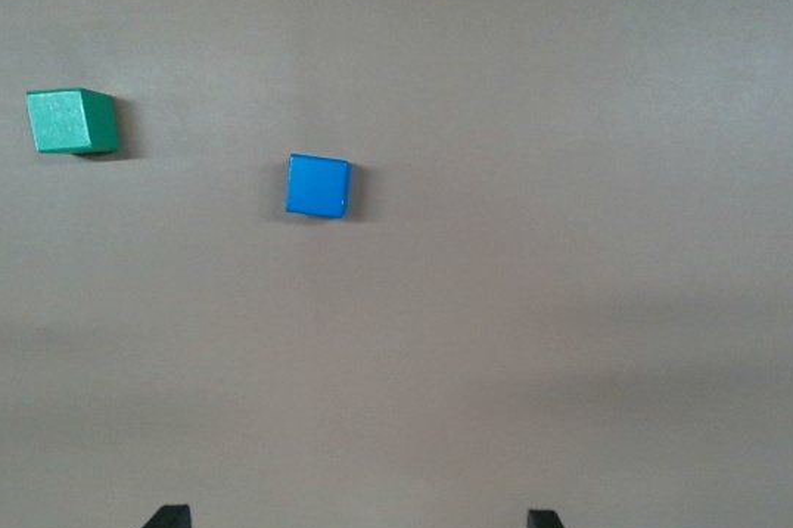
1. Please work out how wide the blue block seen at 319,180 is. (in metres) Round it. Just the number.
0.05
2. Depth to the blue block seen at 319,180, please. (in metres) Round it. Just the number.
0.50
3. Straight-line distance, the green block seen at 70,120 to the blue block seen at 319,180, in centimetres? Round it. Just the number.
23
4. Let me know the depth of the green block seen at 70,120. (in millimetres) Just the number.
495
